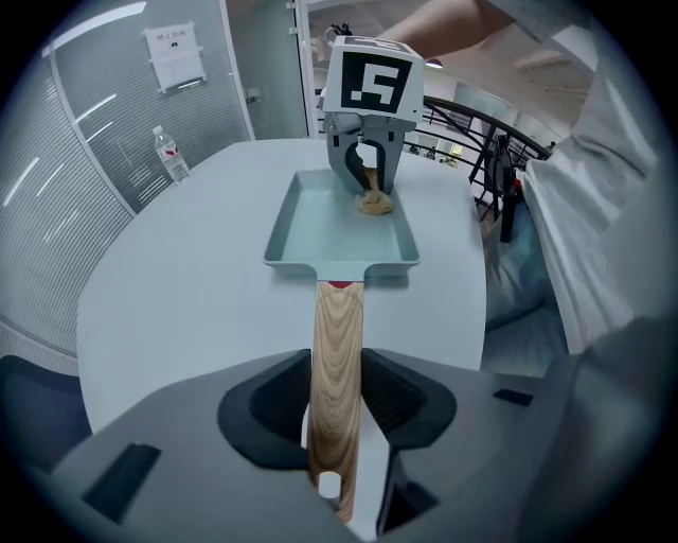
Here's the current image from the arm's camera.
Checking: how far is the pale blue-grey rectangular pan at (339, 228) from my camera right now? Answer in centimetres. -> 21.7 centimetres
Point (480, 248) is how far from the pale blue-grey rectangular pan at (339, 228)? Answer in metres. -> 0.226 metres
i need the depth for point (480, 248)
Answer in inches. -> 7.9 inches
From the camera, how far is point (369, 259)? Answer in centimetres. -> 18.8 centimetres
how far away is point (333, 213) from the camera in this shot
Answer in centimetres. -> 23.4 centimetres
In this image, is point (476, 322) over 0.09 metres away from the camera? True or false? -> true
